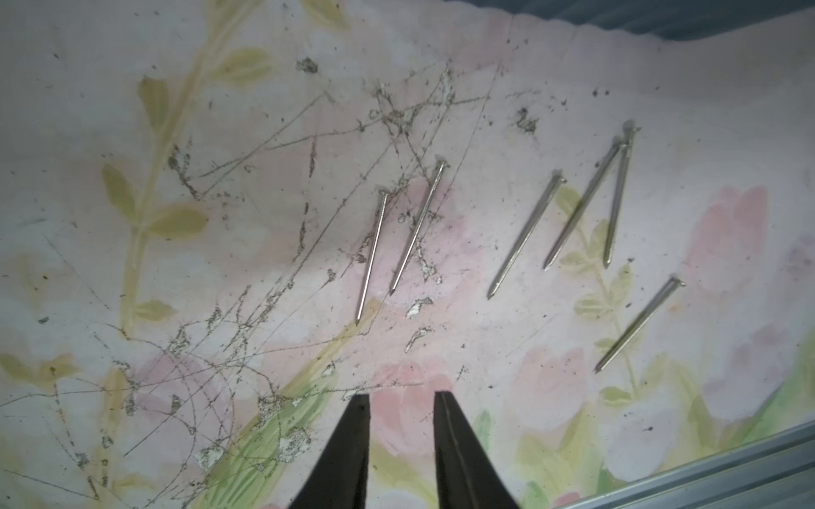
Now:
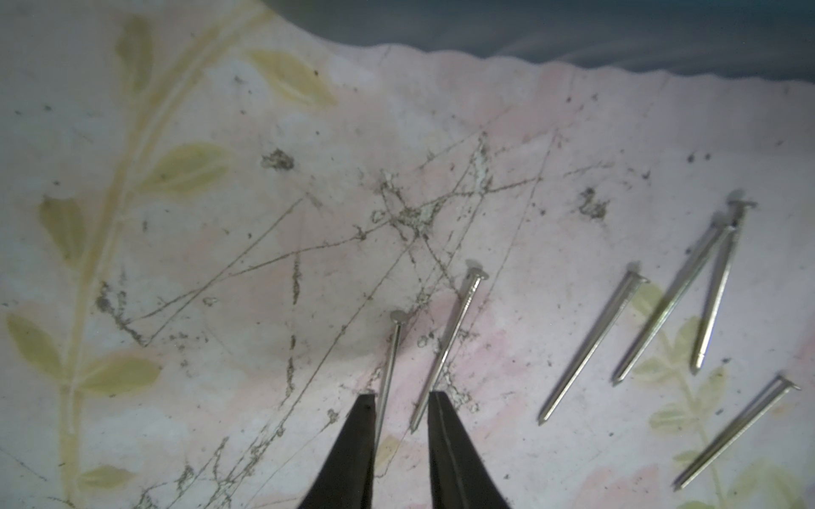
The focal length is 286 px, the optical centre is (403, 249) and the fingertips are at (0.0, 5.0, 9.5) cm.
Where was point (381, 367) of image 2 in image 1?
[370, 237]
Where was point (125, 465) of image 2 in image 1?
[170, 301]
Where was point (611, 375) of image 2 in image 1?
[543, 263]
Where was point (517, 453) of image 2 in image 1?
[471, 325]
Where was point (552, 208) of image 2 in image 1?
[497, 120]
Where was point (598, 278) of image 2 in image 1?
[531, 179]
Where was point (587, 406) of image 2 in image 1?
[525, 288]
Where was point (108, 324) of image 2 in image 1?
[174, 179]
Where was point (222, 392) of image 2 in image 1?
[250, 245]
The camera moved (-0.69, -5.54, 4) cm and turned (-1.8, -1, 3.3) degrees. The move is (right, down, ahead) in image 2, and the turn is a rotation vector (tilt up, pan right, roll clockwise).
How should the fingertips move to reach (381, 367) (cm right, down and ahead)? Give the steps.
Match in image 1: (370, 237)
Lens distortion: small
Corrected for the turn = (370, 237) rotated by (1.8, 1, -3.3) degrees = (374, 230)
Shift in y = 230 - 367 = -137 px
Pixels from centre = 230 - 249 = -19 px
Depth = (focal length * move down - pixels from centre * move ahead) / shift = (286 * (-5.54) - (-19) * 4) / (-137) = (-1584.44 - (-76)) / (-137) = -1508.44 / (-137) = 11.0 cm
Right of the camera: about -0.9 cm
Down from the camera: about 4.2 cm
Offset = (right, down, depth) - fingertips = (-0.9, 4.2, 11.0) - (0.0, 5.0, 9.5) = (-0.9, -0.8, 1.5) cm
If I closed now, would that point be between the fingertips? no
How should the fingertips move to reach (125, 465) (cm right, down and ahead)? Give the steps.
Match in image 1: (170, 301)
Lens distortion: small
Corrected for the turn = (170, 301) rotated by (1.8, 1, -3.3) degrees = (183, 304)
Shift in y = 304 - 465 = -161 px
Pixels from centre = 304 - 249 = 55 px
Depth = (focal length * move down - pixels from centre * move ahead) / shift = (286 * (-5.54) - 55 * 4) / (-161) = (-1584.44 - 220) / (-161) = -1804.44 / (-161) = 11.2 cm
Right of the camera: about -11.0 cm
Down from the camera: about 8.0 cm
Offset = (right, down, depth) - fingertips = (-11.0, 8.0, 11.2) - (0.0, 5.0, 9.5) = (-11.0, 3.0, 1.7) cm
If I closed now, would that point be between the fingertips? no
